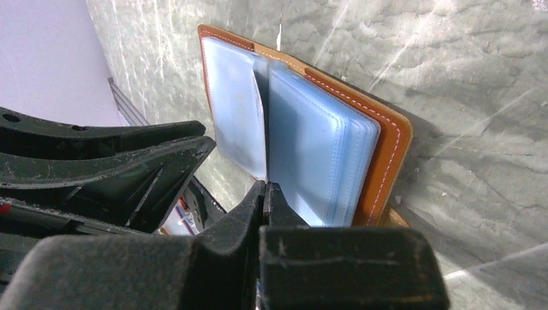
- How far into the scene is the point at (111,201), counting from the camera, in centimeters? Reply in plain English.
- It's roughly 17.8 centimeters from the lens.
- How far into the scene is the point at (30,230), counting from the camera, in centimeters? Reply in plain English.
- It's roughly 14.7 centimeters from the lens.
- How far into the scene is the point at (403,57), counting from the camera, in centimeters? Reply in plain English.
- It's roughly 9.8 centimeters from the lens.
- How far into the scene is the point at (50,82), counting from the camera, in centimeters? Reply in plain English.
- It's roughly 51.1 centimeters from the lens.
